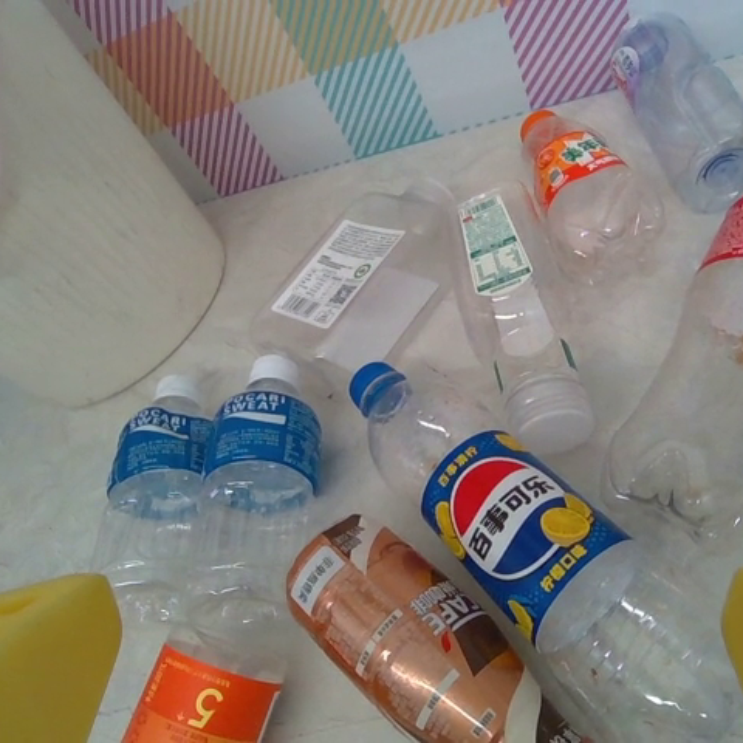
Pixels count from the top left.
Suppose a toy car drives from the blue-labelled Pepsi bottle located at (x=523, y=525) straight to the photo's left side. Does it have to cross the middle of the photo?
yes
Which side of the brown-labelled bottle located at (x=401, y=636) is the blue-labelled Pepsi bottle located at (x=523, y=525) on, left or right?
right
